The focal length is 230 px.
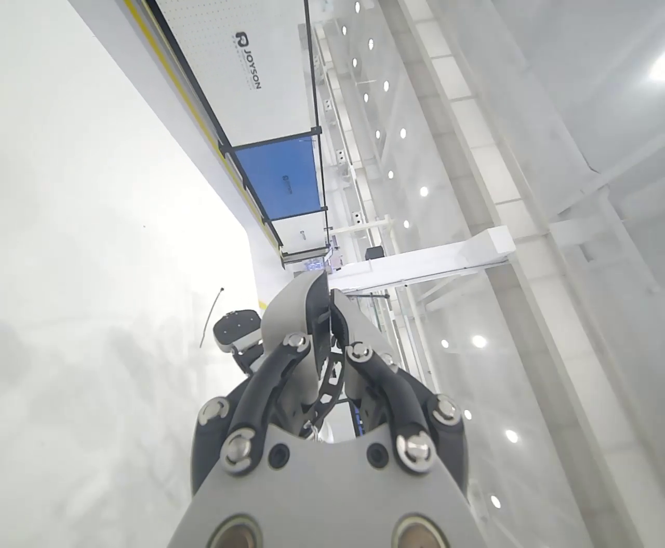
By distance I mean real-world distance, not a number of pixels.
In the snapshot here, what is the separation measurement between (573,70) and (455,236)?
183.0cm

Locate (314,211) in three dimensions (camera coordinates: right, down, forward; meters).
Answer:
(-0.087, -0.728, 2.652)

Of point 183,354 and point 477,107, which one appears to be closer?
point 183,354

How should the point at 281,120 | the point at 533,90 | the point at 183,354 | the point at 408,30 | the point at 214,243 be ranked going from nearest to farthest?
the point at 183,354 → the point at 214,243 → the point at 281,120 → the point at 533,90 → the point at 408,30

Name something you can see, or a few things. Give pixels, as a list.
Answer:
- zip tie (208, 319)

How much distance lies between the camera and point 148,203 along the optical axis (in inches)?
12.38

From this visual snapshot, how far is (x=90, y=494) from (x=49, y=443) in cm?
5.8

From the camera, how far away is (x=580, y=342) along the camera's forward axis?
222.1 centimetres

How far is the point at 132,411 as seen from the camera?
0.238 metres

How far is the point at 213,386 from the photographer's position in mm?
390

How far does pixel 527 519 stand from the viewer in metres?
2.901

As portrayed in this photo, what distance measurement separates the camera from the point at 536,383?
2632 millimetres

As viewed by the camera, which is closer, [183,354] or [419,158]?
[183,354]

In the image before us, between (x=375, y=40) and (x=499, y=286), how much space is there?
15.903 feet

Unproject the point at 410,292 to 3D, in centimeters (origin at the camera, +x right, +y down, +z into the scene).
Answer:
(174.5, 35.1, 458.2)

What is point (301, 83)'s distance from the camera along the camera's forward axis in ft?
4.771

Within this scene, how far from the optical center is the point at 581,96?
207.8 cm

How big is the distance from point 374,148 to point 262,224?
134.30 inches
